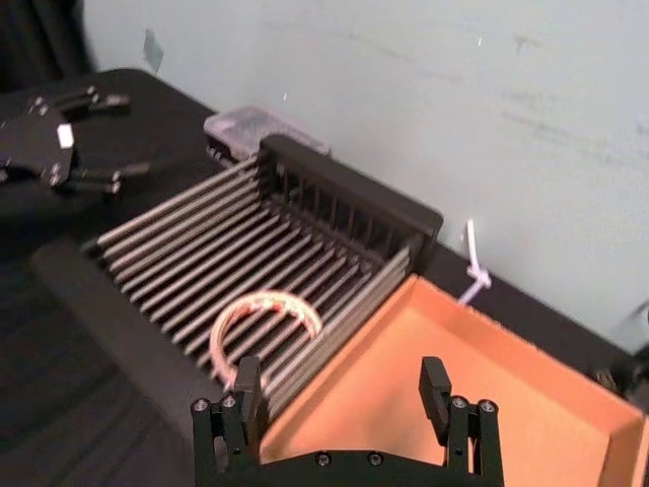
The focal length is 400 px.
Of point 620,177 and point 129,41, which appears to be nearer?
point 620,177

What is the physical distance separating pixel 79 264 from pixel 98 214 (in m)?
0.20

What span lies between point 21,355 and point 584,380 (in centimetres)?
45.0

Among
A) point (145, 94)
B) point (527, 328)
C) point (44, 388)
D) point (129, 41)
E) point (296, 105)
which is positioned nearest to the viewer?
point (44, 388)

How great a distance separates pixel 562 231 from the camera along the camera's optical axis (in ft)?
1.20

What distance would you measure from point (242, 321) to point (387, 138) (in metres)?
0.25

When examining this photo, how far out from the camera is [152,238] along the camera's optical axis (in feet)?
1.21

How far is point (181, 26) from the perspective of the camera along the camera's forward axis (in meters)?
0.61

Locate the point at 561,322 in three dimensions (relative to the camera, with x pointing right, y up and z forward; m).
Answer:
(0.229, -0.071, 0.388)

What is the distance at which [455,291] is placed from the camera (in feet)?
1.33

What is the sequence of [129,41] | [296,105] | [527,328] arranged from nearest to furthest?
[527,328], [296,105], [129,41]

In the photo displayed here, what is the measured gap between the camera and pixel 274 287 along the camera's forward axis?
38.7 centimetres

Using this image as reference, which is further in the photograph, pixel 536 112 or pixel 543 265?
pixel 543 265

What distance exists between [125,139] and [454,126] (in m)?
0.46

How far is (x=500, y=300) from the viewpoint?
40.2 centimetres

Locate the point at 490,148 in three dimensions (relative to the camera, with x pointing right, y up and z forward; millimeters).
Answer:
(153, 95, 373)

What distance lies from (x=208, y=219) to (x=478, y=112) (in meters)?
0.28

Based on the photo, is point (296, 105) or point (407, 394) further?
point (296, 105)

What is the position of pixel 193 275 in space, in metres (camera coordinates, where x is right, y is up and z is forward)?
(-0.128, -0.025, 0.383)

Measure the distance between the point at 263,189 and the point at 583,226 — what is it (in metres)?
0.32

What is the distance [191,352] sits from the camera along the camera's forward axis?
0.32 meters

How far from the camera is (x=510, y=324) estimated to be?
38.2 cm

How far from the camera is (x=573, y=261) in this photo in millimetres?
371
